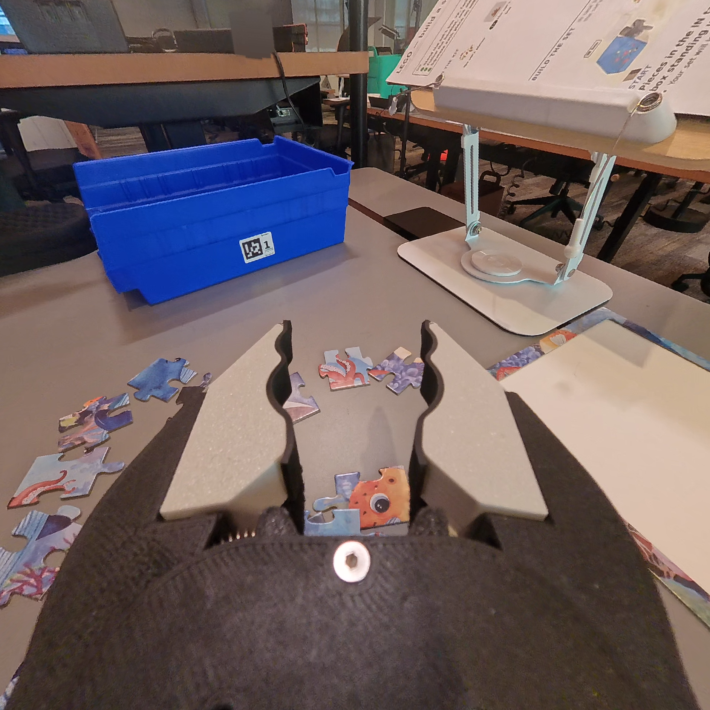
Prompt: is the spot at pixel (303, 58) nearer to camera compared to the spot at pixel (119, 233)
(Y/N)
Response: N.

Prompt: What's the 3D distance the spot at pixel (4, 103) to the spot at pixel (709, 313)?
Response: 36.6 inches.

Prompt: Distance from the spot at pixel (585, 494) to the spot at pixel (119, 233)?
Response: 14.4 inches.

